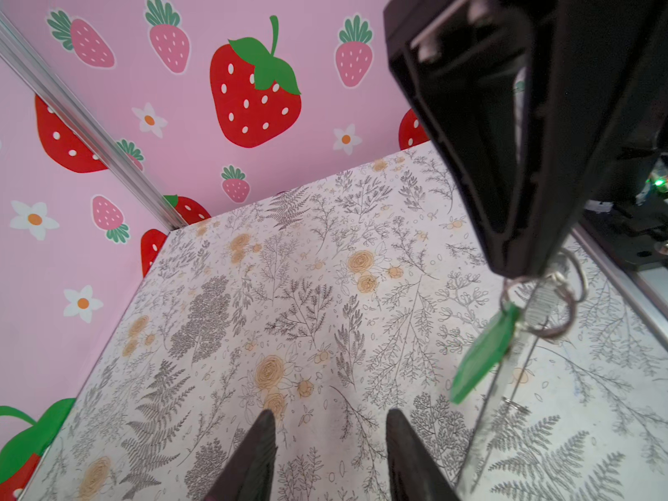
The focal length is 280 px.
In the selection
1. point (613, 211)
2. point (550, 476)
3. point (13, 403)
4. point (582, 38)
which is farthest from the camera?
point (13, 403)

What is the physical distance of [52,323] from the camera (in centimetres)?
44.8

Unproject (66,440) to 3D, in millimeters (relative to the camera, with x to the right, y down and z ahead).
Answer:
(-373, 247, 375)

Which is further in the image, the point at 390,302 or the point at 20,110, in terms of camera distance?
the point at 20,110

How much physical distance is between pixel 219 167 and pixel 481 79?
64.7cm

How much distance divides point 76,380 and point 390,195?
0.599 metres

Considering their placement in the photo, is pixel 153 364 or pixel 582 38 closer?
pixel 582 38

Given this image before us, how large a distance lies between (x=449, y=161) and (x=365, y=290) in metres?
0.280

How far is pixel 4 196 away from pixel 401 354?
0.630 metres

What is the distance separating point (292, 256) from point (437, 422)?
0.993 ft

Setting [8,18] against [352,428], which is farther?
[8,18]

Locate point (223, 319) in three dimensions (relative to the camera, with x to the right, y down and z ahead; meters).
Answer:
(-0.169, 0.099, 0.423)

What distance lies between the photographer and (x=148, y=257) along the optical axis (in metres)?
0.647

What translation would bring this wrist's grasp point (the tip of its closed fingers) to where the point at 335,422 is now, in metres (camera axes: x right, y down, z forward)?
(0.003, 0.105, 0.180)

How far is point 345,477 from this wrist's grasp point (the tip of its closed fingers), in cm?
19.9

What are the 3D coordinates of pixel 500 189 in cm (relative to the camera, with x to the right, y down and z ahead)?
(5.5, -1.9, 9.3)

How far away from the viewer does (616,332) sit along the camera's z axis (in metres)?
0.242

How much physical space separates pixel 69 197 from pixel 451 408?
2.296 ft

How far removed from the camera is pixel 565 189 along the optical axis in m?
0.069

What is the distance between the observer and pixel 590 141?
0.209 feet

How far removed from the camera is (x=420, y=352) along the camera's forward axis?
11.31 inches

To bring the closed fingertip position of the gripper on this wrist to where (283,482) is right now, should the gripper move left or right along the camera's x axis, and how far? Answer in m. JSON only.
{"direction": "left", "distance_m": 0.046}

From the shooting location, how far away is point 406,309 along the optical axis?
1.068 ft

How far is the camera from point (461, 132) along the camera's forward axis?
0.093m

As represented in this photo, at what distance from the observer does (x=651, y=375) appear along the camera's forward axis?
21.6 cm

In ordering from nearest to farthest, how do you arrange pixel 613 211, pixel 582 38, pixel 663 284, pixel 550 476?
pixel 582 38, pixel 550 476, pixel 663 284, pixel 613 211

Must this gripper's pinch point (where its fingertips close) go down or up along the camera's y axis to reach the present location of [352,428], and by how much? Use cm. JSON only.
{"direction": "down", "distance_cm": 10.5}
